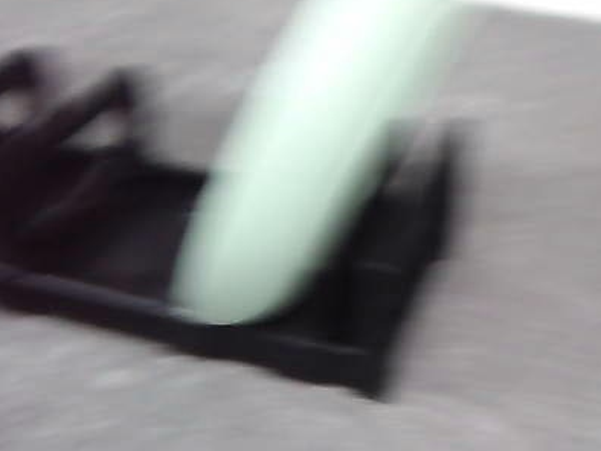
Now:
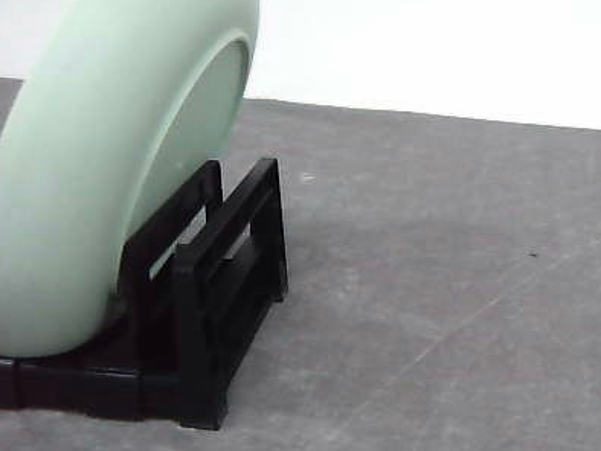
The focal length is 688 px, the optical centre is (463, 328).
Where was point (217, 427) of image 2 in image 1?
[384, 399]
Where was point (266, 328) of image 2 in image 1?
[430, 289]
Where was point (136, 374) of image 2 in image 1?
[320, 343]
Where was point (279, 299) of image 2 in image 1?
[446, 258]
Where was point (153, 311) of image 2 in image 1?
[336, 290]
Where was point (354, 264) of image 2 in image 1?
[519, 218]
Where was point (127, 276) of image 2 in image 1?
[319, 266]
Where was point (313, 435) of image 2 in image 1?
[472, 420]
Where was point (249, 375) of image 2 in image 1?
[414, 344]
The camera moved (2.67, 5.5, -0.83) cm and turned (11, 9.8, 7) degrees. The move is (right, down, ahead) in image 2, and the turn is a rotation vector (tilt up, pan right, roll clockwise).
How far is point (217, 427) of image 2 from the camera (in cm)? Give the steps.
Same point in image 1: (384, 399)
Lens distortion: small
Without the rotation = (384, 399) rotated by (-11, -9.8, -7) degrees = (274, 560)
Disparity in y = 560 - 427 = 133 px
Pixels from centre = 560 - 328 = 232 px
Depth = (focal length * move down - pixels from centre * move ahead) / disparity = (688 * 5.5 - 232 * (-0.83)) / 133 = (3784 - (-192.56)) / 133 = 3976.56 / 133 = 29.9 cm
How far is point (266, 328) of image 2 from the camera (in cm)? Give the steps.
Same point in image 1: (430, 289)
Lens distortion: small
Without the rotation = (430, 289) rotated by (-11, -9.8, -7) degrees = (313, 434)
Disparity in y = 434 - 328 = 106 px
Pixels from centre = 434 - 328 = 106 px
Depth = (focal length * move down - pixels from centre * move ahead) / disparity = (688 * 5.5 - 106 * (-0.83)) / 106 = (3784 - (-87.98)) / 106 = 3871.98 / 106 = 36.5 cm
